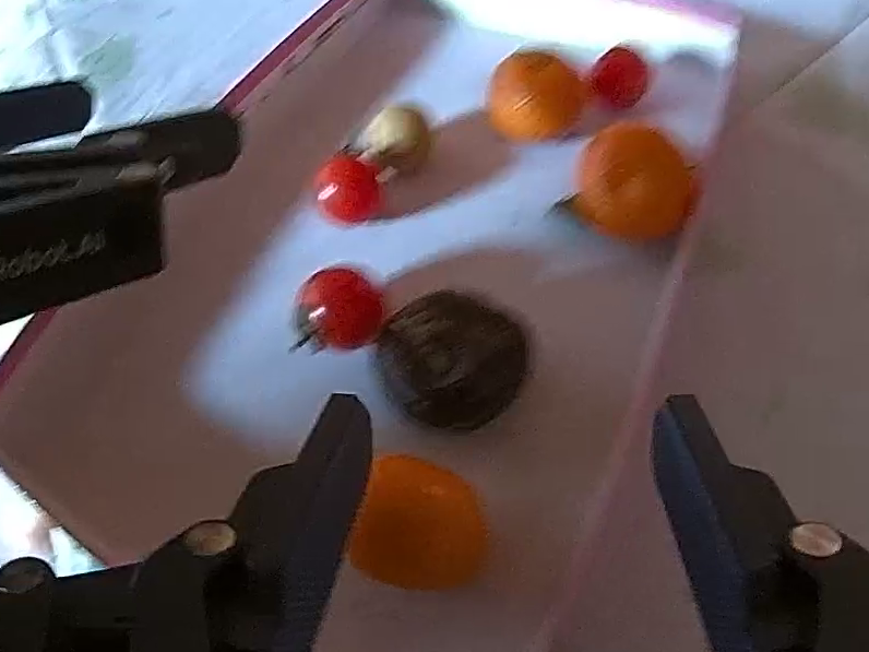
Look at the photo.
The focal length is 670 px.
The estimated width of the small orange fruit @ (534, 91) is 3.7 centimetres.
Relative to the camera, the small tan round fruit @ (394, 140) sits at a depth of 24.7 centimetres.
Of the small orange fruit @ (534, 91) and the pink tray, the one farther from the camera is the small orange fruit.
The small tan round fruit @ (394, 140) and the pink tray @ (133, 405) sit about 13.5 centimetres from each other.
